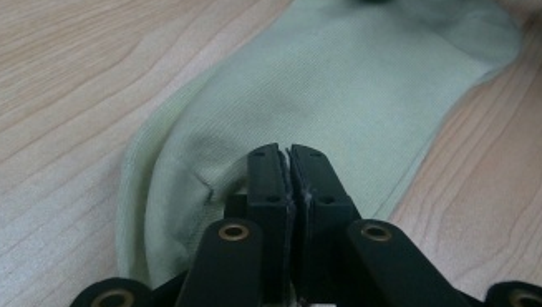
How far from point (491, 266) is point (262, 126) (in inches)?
3.48

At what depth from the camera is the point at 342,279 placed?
7.2 cm

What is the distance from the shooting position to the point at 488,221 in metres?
0.128

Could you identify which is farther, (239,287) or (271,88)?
(271,88)

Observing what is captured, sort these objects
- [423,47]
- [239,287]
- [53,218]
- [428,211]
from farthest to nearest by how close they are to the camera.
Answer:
1. [423,47]
2. [428,211]
3. [53,218]
4. [239,287]

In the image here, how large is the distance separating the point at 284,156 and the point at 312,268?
33mm

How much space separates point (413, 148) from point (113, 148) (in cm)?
9.7

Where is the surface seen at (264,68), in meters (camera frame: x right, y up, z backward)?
(-0.002, 0.025, -0.107)

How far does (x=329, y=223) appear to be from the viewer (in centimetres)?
7.4

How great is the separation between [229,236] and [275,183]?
0.060ft

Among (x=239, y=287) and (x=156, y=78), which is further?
(x=156, y=78)

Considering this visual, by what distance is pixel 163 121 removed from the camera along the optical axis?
0.102m

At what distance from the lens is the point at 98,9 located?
13.5 centimetres

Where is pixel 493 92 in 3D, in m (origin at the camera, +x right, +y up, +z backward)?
(0.094, 0.026, -0.158)

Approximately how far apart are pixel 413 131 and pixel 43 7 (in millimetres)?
140

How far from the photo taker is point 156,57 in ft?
0.428

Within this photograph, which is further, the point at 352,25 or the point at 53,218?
the point at 352,25

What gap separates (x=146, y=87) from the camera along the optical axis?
0.406 feet

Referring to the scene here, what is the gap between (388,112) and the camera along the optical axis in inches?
4.87

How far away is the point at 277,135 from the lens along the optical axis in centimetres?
10.4

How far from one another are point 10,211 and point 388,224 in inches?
3.92

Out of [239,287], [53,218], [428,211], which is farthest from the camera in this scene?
[428,211]

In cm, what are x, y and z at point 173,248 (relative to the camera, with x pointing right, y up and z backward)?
(-2.4, -2.3, -8.6)
